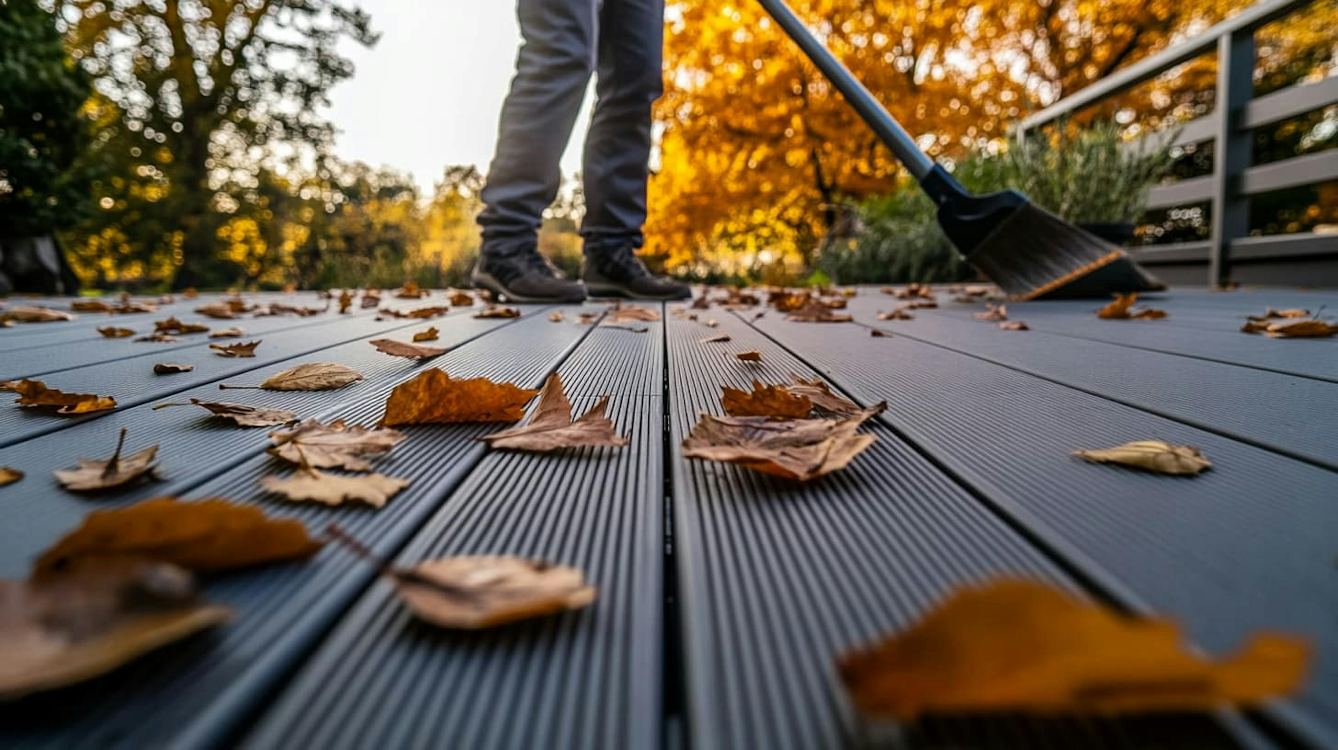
What's the camera's distance to the boot sole at (515, 298)?
187 cm
What's the distance to the dark hiking boot at (525, 277) from the camera position?
183 cm
In this picture, how far from the camera is the metal railing post at (1230, 153)?
255 cm
What is the distance between the camera and pixel (498, 210)?
175 cm
Depth reading at pixel (773, 477)?
64 cm
what is distance between the dark hiking boot at (525, 277) and the boot sole at (515, 298)
6 cm
Report the depth value at pixel (222, 575).
54 cm
